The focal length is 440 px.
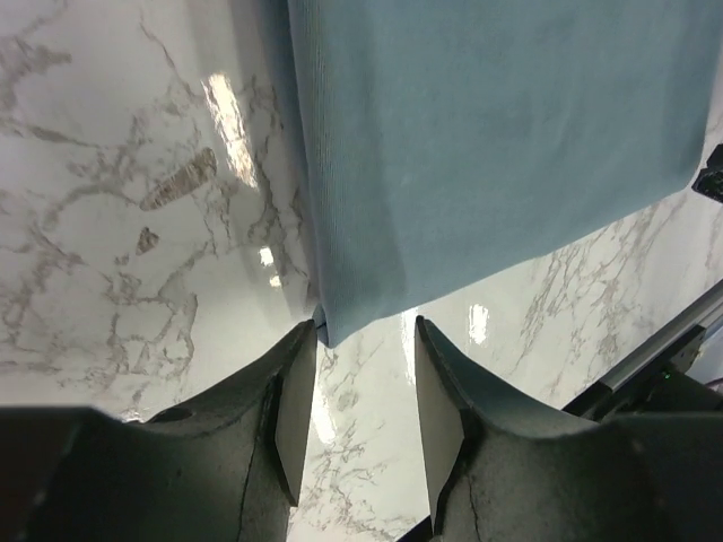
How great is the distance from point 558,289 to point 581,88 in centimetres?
14.0

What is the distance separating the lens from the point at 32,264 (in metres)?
0.121

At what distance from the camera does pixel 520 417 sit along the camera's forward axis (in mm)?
71

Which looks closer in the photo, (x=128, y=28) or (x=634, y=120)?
(x=128, y=28)

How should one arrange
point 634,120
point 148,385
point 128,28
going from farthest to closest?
point 634,120 → point 148,385 → point 128,28

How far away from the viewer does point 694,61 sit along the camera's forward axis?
23.6cm

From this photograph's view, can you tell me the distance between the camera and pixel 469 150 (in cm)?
17.0

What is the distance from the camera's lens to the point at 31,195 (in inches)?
4.50

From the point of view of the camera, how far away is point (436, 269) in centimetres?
18.4

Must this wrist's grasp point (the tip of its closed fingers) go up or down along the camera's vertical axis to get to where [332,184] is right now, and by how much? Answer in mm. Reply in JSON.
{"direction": "up", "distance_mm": 47}

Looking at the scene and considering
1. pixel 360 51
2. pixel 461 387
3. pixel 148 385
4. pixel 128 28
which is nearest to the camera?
pixel 461 387

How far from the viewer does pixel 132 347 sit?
0.147m

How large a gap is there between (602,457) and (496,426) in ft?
0.090

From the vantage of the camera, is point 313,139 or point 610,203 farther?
point 610,203

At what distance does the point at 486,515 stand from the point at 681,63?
0.875ft

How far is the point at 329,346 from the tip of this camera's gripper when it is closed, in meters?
0.029

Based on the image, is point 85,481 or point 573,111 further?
point 573,111

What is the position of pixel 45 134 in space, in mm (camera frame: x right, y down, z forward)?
(-81, -35, 111)

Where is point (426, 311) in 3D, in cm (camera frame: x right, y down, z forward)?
(3.0, 1.9, 22.5)

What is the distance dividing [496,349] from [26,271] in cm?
24.2

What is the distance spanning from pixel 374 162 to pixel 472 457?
106 millimetres

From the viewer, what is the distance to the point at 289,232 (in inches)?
6.37

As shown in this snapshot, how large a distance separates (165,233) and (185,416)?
8.4 centimetres

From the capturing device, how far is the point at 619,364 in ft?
1.408

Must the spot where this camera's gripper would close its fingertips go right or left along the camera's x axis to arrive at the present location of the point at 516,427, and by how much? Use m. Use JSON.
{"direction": "right", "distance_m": 0.023}

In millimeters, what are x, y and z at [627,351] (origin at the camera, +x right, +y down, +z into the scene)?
(251, 76, 425)

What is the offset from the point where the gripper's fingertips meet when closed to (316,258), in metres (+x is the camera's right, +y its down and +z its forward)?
(-0.018, -0.024, 0.024)
